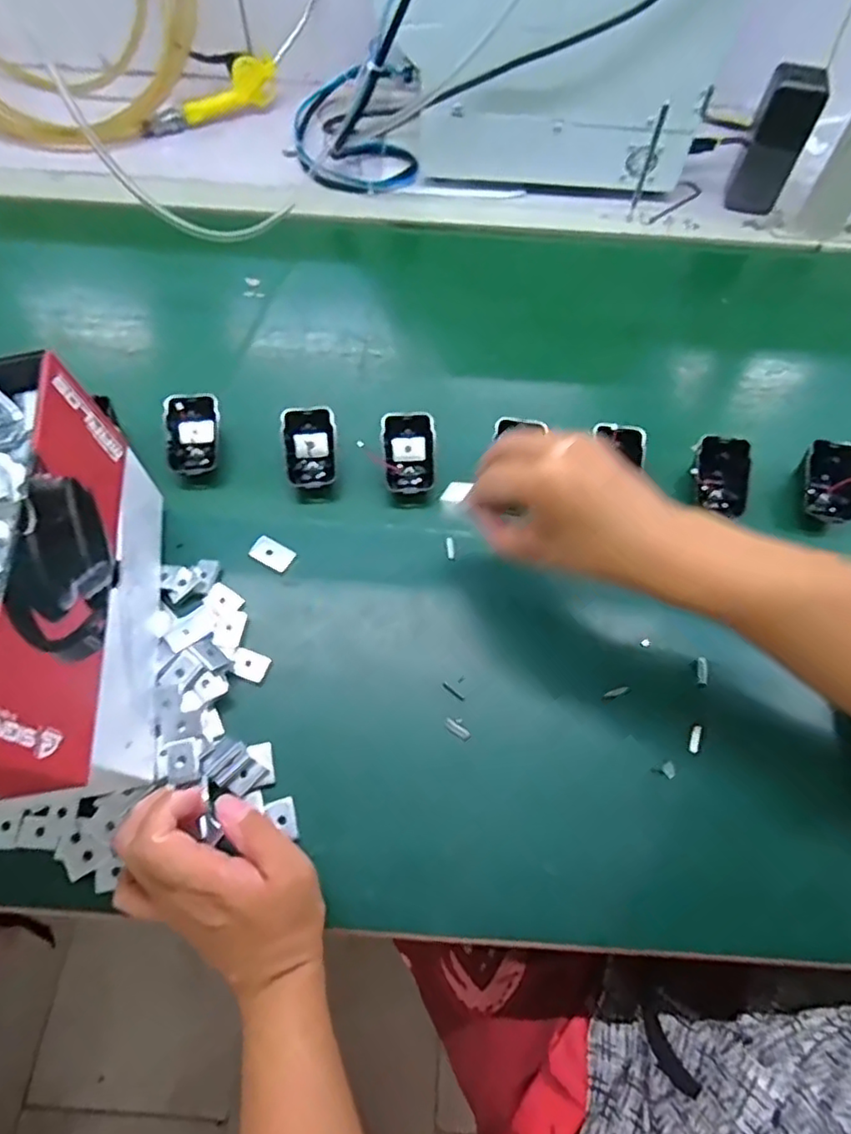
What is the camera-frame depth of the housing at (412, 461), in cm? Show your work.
Edges: (408, 413), (408, 499)
Real size across the view ≈ 7.5 cm
Apparent size = 499 − 413 = 86 px
Focal length ≈ 630 px
Depth = focal length × real size ÷ apparent size = 630 × 7.5 ÷ 86 = 54.9 cm
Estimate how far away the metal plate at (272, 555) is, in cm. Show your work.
Edges: (253, 543), (290, 565)
Real size across the view ≈ 3.5 cm
Apparent size = √((290 − 253)² + (565 − 543)²) = 43 px
Depth = focal length × real size ÷ apparent size = 630 × 3.5 ÷ 43 = 51.3 cm
